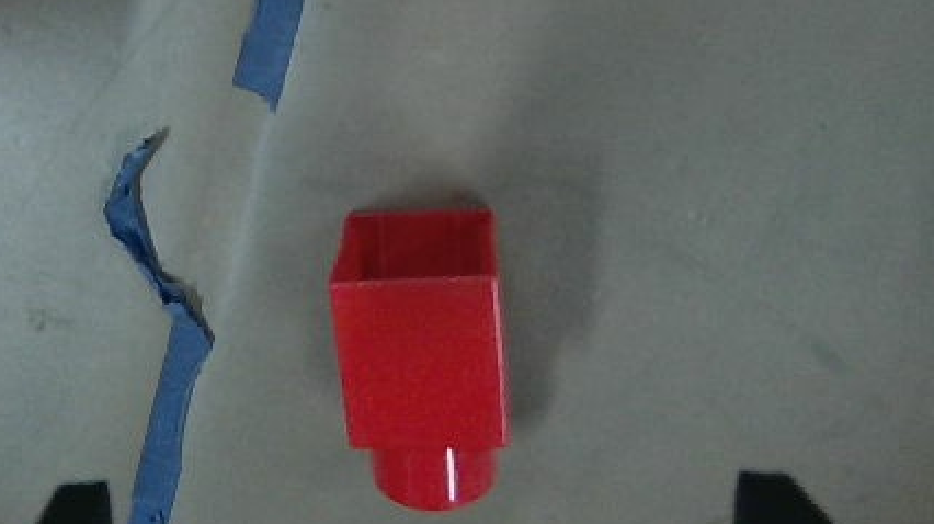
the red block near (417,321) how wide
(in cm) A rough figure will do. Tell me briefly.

The real width of the red block near (417,321) is roughly 3 centimeters.

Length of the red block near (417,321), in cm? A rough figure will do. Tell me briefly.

Along its longest axis, the red block near (417,321) measures 6 centimeters.

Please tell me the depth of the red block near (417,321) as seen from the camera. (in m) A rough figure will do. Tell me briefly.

Along the camera's viewing axis, the red block near (417,321) is 0.19 meters out.

